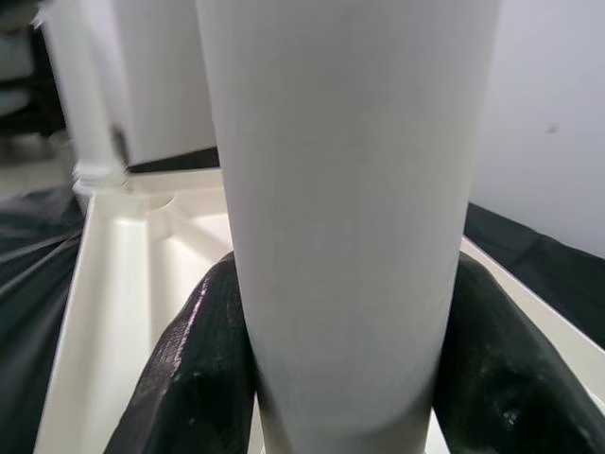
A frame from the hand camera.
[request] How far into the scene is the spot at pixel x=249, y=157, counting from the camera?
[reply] Around 2.1in.
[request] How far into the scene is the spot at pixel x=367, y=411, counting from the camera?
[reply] Around 2.4in.
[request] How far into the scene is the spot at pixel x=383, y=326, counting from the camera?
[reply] Around 2.2in.
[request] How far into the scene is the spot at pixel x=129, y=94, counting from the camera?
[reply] Around 32.3in.
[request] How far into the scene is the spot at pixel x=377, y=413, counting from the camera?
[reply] Around 2.4in.
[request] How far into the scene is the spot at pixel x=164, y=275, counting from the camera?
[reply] Around 12.3in.
